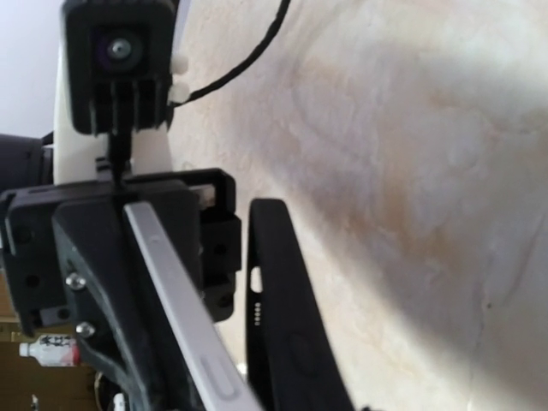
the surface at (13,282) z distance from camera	16 cm.
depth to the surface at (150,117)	15 cm.
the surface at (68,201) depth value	15 cm.
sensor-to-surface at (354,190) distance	21 cm.
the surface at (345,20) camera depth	23 cm.
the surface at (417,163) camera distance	18 cm.
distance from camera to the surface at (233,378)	7 cm.
